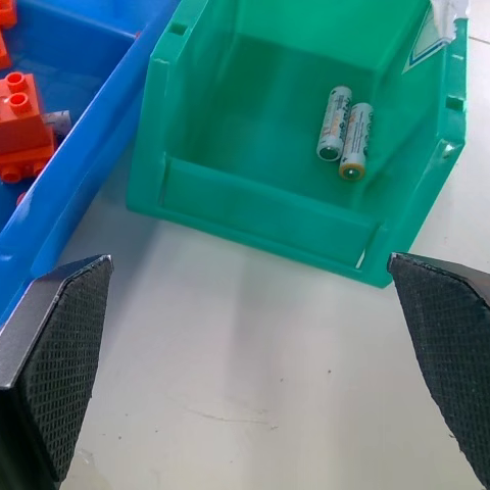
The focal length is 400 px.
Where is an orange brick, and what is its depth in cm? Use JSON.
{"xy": [7, 123], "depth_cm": 18.6}
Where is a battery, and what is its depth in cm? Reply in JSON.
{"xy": [334, 127], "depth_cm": 23.7}
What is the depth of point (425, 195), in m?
0.169
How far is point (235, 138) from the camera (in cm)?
24.1
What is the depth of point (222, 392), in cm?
18.0
